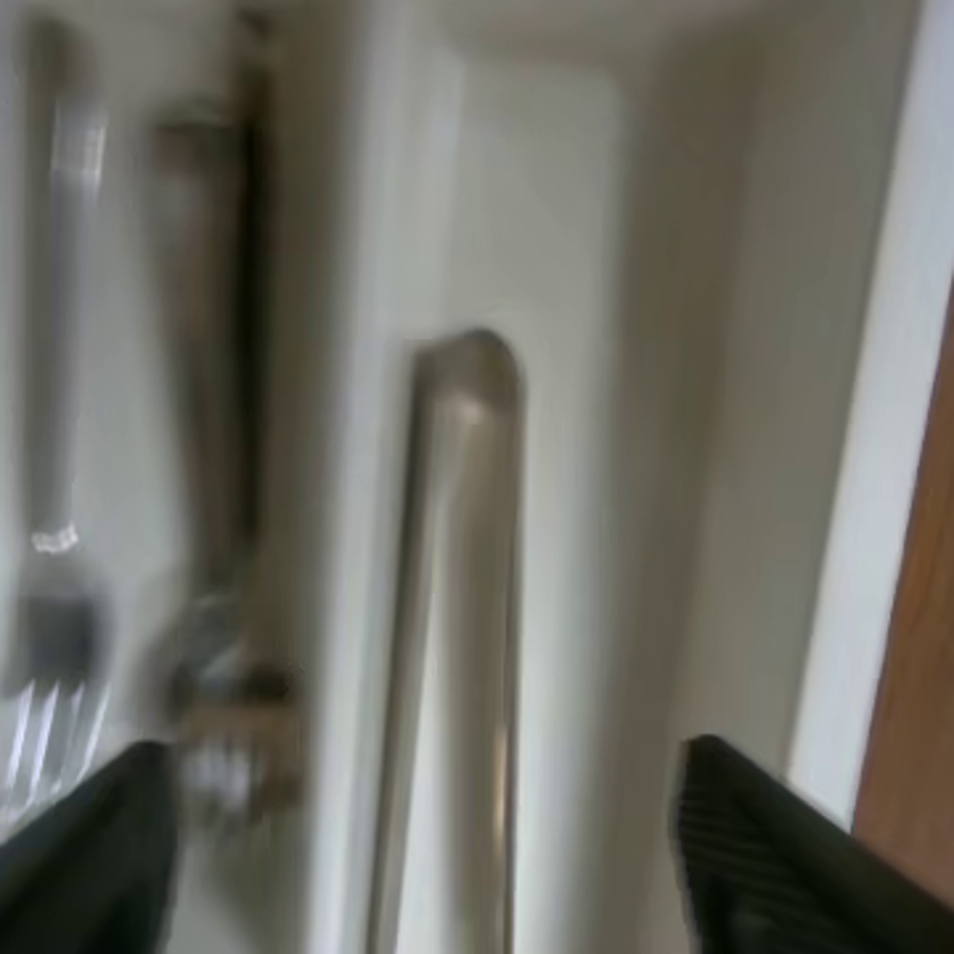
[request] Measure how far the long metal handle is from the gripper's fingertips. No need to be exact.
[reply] 127 mm from the fingertips.
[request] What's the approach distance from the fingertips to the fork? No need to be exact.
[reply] 108 mm more.
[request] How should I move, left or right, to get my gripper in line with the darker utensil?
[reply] Hmm, left.
